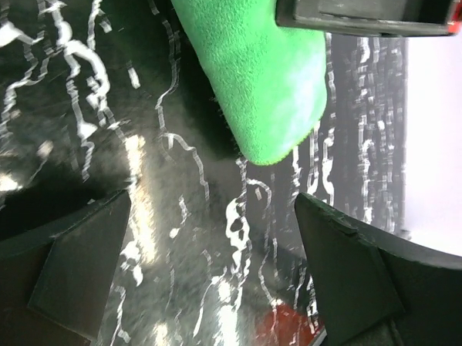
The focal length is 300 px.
Which side of the fingers is the green cloth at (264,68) on, and how far over? (Unit: centimetres) Just the number. Count right as positive. 2.7
Range to the green cloth? (Unit: centimetres) Just the number. 16.2
